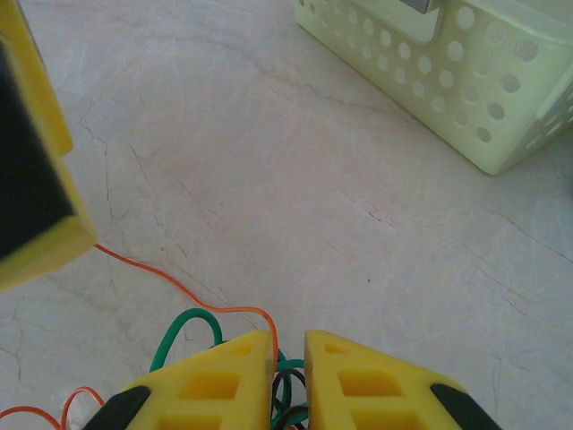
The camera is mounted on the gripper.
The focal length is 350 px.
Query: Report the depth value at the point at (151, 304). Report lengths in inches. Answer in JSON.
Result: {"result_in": 6.6}
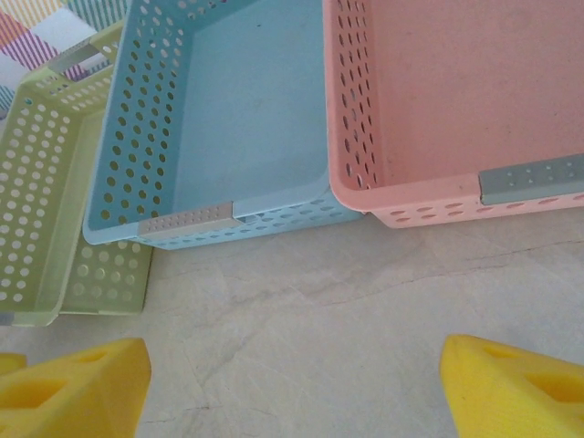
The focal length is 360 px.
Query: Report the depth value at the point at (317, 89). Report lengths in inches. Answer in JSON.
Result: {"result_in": 12.1}
